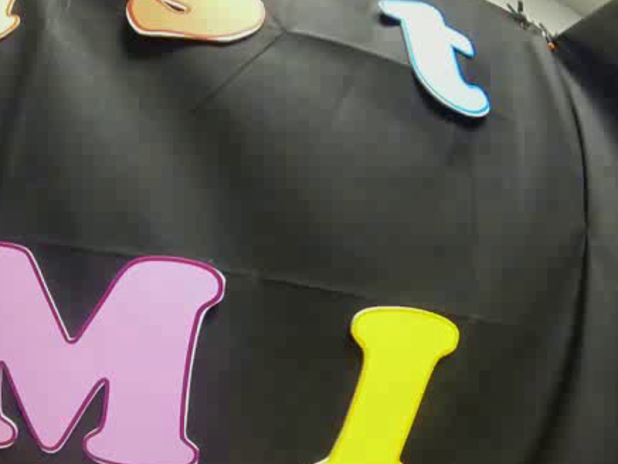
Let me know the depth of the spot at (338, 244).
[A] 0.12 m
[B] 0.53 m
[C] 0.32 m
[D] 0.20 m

[B]

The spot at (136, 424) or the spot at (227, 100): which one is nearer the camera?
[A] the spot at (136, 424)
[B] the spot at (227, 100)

[A]

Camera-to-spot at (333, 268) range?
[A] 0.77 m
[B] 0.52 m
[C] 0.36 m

[B]

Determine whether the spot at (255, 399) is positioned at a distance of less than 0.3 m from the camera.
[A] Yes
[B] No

[B]

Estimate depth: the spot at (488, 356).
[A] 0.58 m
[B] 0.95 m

[A]

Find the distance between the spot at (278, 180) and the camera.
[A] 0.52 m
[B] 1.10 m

[A]

